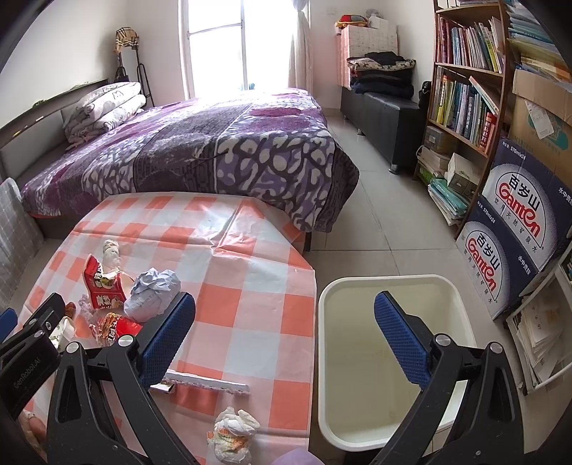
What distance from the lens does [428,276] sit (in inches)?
11.00

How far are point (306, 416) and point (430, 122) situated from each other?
1.21m

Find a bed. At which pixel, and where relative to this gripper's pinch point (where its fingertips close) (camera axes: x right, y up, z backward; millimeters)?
(200,143), offset (-212, 259, -354)

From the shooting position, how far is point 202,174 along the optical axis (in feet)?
1.60

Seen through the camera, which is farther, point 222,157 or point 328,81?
point 328,81

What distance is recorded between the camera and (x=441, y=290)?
0.906 ft

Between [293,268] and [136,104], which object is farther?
[136,104]

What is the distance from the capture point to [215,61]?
6.064ft

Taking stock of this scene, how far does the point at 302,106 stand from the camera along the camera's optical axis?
2.566 ft

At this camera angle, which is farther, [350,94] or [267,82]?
[267,82]

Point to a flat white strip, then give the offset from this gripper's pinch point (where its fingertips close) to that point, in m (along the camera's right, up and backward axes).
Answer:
(207, 385), offset (-0.077, -0.110, -0.038)

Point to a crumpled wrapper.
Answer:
[234, 436]

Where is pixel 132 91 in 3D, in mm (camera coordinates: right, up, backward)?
(-1334, 1235, -1261)

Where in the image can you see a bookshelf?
(465, 89)

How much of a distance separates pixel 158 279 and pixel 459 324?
0.42 metres

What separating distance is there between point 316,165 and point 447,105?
0.81m

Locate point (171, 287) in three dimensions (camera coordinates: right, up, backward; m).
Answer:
(-0.149, -0.070, -0.253)

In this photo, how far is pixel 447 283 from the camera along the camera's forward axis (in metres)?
0.27

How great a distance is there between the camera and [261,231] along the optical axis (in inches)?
15.07

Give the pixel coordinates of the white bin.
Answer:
(390, 358)

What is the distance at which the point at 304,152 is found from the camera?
0.46 meters

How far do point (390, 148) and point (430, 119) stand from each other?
289 mm
